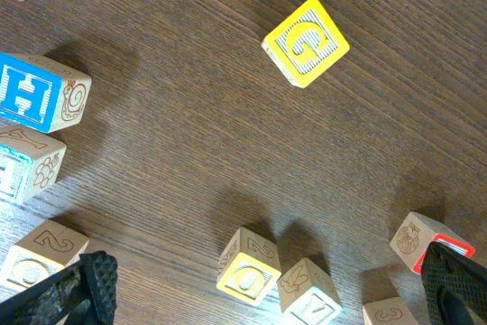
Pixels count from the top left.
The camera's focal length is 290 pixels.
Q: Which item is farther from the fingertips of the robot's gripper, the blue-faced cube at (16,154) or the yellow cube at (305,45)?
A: blue-faced cube
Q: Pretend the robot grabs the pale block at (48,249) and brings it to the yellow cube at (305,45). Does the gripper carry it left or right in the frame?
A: right
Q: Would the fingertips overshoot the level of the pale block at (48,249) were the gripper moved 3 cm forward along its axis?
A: no
